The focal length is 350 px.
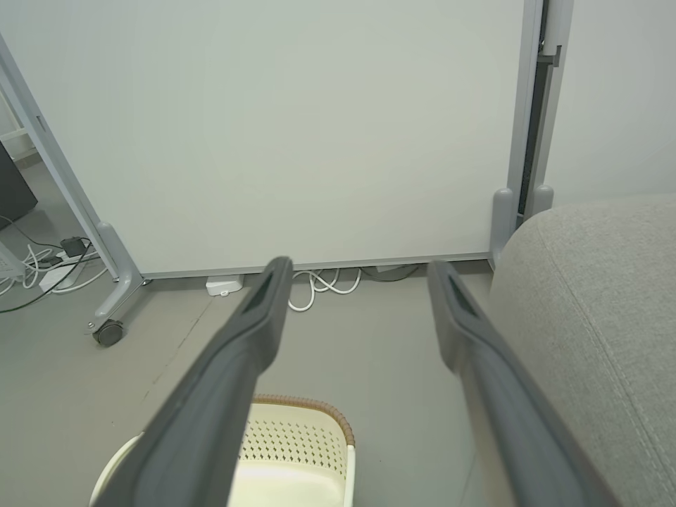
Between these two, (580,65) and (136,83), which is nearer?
(580,65)

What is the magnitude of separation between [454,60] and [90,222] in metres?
0.916

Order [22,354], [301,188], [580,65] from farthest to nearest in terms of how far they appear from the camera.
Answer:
[22,354], [301,188], [580,65]

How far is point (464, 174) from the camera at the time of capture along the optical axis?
27.19 inches

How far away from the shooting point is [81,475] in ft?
1.960

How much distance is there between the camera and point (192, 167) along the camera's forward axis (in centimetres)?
76.1

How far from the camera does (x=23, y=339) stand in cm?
94.0

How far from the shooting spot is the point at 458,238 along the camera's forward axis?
77.9 centimetres

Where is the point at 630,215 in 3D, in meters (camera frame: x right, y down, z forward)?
(0.329, -0.043, 0.356)

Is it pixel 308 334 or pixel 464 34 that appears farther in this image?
pixel 308 334

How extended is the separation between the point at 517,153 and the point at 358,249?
40.3 centimetres

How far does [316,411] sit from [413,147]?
1.659 feet

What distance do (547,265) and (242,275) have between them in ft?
2.657

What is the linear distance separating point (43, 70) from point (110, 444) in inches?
28.70

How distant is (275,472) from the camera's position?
52.8 centimetres

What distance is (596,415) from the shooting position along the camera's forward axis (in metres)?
0.231

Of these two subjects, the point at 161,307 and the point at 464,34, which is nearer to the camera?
the point at 464,34

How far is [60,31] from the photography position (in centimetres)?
63.5

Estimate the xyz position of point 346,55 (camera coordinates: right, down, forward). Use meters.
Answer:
(0.013, -0.348, 0.597)

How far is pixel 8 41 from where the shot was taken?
657 mm

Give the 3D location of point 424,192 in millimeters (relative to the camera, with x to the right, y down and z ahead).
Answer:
(184, -131, 726)

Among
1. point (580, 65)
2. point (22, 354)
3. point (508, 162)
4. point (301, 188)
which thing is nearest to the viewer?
point (580, 65)

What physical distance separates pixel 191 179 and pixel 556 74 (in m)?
0.754
